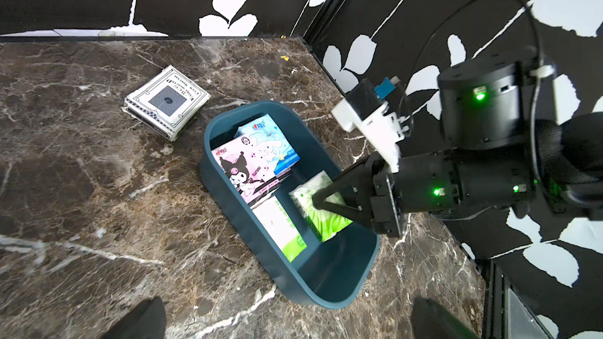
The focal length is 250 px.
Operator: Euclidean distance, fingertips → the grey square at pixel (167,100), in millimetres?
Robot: Roughly 303 millimetres.
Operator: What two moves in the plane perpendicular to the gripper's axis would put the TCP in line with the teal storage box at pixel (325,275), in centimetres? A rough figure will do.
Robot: 4 centimetres to the right; 18 centimetres down.
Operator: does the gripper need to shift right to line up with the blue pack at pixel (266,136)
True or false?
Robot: False.
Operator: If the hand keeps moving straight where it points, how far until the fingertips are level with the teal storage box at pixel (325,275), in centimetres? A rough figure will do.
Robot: Roughly 18 centimetres.
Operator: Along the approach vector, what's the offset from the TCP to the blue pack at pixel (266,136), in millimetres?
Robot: Roughly 246 millimetres.
